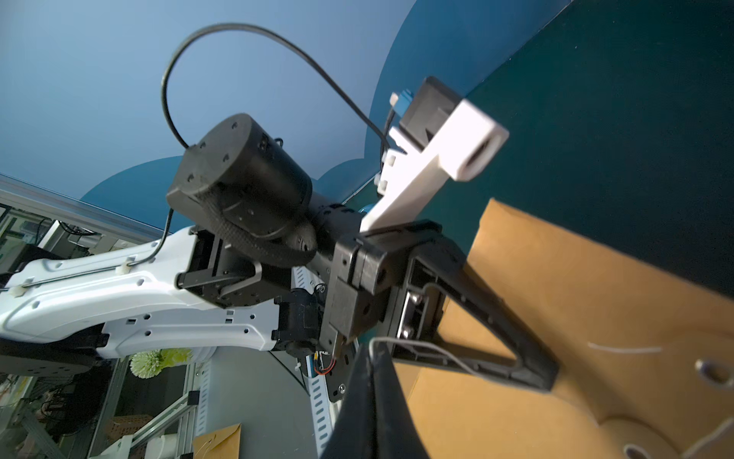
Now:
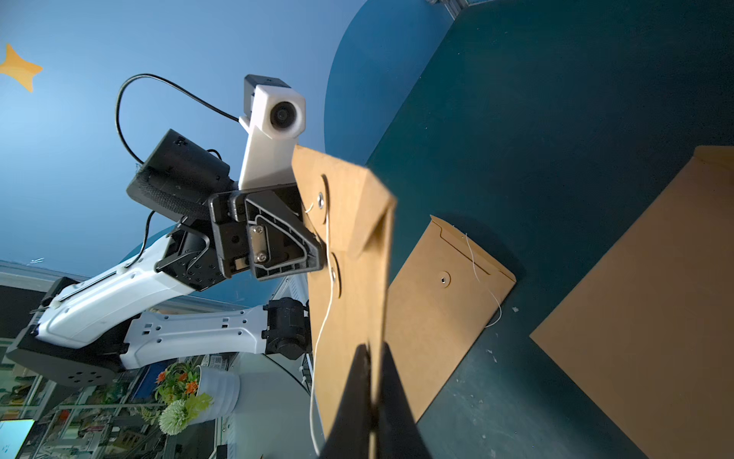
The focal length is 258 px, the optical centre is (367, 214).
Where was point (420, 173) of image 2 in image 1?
[489, 189]
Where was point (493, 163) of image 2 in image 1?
[601, 220]
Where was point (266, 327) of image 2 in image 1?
[277, 327]
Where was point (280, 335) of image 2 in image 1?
[292, 338]
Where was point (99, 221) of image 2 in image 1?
[75, 130]
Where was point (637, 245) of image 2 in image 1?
out of view
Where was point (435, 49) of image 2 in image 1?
[538, 28]
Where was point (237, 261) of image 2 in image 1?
moved
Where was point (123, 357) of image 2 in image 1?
[100, 350]
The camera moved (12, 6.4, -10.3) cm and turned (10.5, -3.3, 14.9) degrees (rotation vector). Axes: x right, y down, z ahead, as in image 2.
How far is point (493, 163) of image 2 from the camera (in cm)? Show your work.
In image 1: (601, 220)
Lens distortion: small
Corrected for the turn = (601, 220) rotated by (-10.5, 3.3, -14.9) degrees = (629, 203)
Disparity in x = 629 - 493 = 136 px
Pixels from centre = 629 - 367 = 262 px
Depth = (focal length × move right - pixels from centre × move ahead) / disparity = (258 × 12 - 262 × (-10.3)) / 136 = (3096 - (-2698.6)) / 136 = 5794.6 / 136 = 42.6 cm
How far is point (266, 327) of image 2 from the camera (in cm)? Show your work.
In image 1: (277, 327)
Lens distortion: small, but non-square pixels can throw off triangulation
Depth ≈ 44.7 cm
